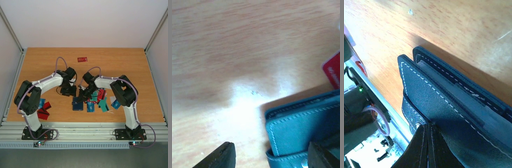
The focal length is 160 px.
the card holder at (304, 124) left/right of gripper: right
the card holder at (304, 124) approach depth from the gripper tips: 2.9 cm
